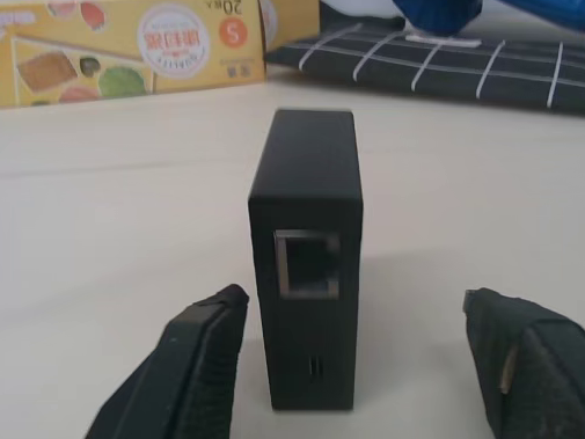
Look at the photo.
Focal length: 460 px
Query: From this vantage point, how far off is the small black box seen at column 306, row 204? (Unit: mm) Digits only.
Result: 76
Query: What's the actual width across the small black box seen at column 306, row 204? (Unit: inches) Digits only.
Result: 0.7
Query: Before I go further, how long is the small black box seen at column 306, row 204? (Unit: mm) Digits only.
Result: 72
